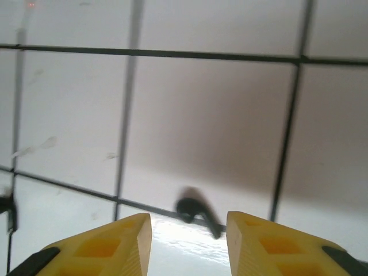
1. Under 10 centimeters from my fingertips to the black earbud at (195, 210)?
Yes
